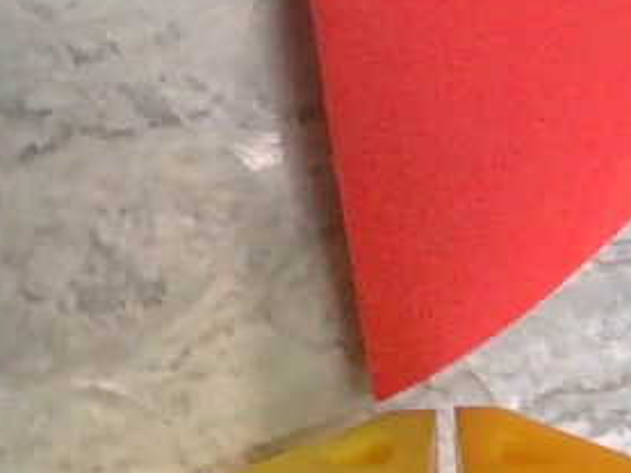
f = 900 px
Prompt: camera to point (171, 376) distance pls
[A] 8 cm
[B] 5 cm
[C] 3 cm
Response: [A]

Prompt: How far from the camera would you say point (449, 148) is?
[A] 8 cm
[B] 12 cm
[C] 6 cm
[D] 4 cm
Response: [A]

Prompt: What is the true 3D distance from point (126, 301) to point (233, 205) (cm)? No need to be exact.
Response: 1 cm

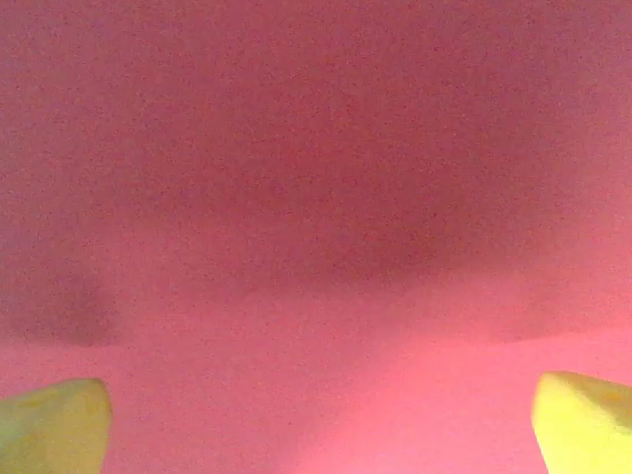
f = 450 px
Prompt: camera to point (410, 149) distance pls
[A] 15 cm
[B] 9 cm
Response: [B]

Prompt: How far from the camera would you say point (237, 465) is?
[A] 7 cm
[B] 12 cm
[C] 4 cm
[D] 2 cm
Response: [B]

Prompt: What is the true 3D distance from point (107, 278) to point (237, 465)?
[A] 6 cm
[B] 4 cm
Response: [A]

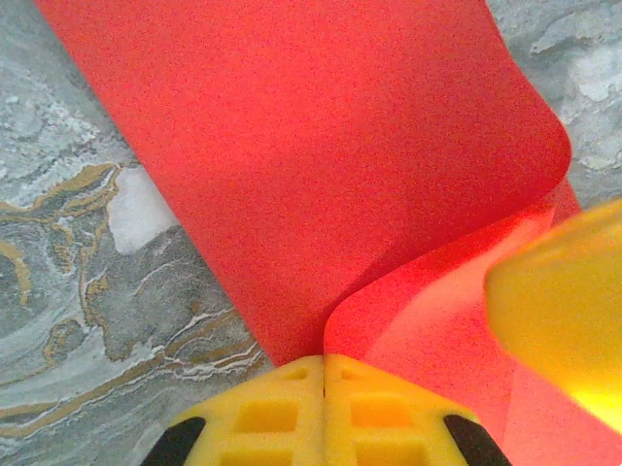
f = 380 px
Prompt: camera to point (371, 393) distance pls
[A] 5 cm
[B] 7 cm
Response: [B]

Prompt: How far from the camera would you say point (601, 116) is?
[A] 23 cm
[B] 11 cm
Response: [B]

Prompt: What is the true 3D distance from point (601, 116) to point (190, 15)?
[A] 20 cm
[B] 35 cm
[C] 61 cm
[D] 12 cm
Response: [D]

